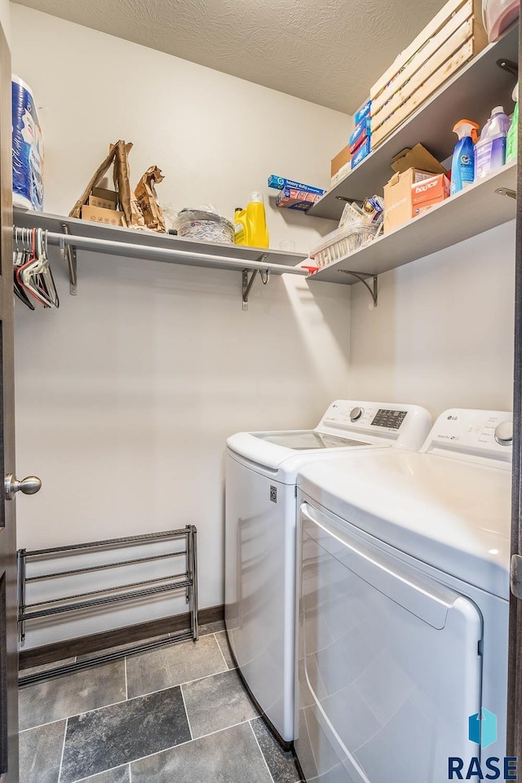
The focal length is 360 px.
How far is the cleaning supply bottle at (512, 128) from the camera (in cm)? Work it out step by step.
Opposite edges: (514, 88), (511, 161)
Physical span ≈ 19.9 cm
Span in pixels = √((514 - 511)² + (161 - 88)²) = 73 px
Distance = focal length × physical span / span in pixels = 360 × 19.9 / 73 = 98.1 cm
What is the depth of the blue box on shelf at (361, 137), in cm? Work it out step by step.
Opposite edges: (369, 118), (351, 155)
Physical span ≈ 17.6 cm
Span in pixels = √((369 - 351)² + (155 - 118)²) = 41 px
Distance = focal length × physical span / span in pixels = 360 × 17.6 / 41 = 154.5 cm
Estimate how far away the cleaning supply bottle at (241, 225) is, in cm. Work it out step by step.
Opposite edges: (240, 208), (241, 246)
Physical span ≈ 18.4 cm
Span in pixels = √((241 - 240)² + (246 - 208)²) = 38 px
Distance = focal length × physical span / span in pixels = 360 × 18.4 / 38 = 174.3 cm
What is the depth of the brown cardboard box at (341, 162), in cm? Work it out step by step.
Opposite edges: (347, 145), (331, 177)
Physical span ≈ 18.2 cm
Span in pixels = √((347 - 331)² + (177 - 145)²) = 36 px
Distance = focal length × physical span / span in pixels = 360 × 18.2 / 36 = 182.0 cm
